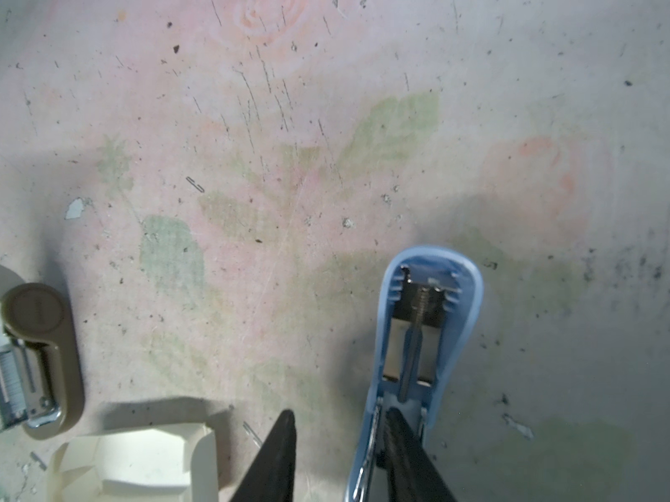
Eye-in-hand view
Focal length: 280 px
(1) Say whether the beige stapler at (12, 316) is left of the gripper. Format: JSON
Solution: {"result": true}
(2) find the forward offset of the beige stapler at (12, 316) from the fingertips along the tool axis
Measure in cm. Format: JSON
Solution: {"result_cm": 3.9}
